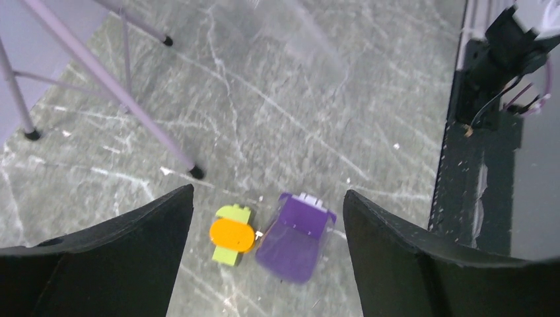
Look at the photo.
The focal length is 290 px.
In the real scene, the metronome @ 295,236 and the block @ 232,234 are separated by 6.7 in, point to point.
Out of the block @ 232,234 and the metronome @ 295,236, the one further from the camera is the block.
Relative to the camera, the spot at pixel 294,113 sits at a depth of 19.9 in.
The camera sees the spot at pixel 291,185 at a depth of 17.9 in.
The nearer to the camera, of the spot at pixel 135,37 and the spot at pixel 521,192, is the spot at pixel 521,192.
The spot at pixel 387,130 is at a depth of 19.4 in.
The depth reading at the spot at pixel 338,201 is 17.6 in.
